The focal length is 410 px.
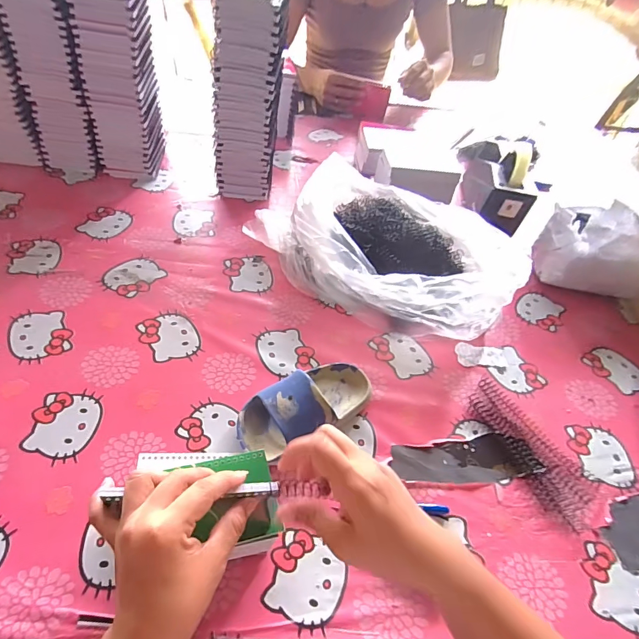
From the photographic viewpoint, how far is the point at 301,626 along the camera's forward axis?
0.335 meters

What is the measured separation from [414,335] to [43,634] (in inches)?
20.99

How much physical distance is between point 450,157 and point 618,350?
0.568 meters

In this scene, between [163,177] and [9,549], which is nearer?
[9,549]

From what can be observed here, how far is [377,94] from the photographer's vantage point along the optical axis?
3.471ft

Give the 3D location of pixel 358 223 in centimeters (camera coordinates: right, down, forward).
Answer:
(5.3, -14.0, 64.6)

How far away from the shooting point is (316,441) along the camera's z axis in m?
0.278

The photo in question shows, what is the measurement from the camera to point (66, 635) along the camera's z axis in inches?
11.48

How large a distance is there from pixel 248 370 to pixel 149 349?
13.3cm

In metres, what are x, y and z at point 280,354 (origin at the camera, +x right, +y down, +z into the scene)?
(-0.055, 0.050, 0.542)

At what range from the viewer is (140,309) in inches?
21.62

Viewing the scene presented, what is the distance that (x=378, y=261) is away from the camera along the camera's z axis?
24.64 inches

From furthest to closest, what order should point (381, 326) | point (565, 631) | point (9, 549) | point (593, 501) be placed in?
point (381, 326), point (593, 501), point (565, 631), point (9, 549)

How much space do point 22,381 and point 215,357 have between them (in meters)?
0.231

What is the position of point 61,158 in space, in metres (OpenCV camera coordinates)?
(-0.474, -0.289, 0.725)

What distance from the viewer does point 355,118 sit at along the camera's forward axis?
3.524 feet

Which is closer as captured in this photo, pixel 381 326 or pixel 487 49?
pixel 381 326

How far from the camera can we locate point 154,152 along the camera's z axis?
763mm

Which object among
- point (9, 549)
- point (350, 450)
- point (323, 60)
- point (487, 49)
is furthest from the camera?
point (487, 49)

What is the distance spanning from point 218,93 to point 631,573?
808 millimetres

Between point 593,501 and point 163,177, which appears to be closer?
point 593,501

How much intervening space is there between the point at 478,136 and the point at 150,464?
1.106 meters

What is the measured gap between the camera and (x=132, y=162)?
740mm
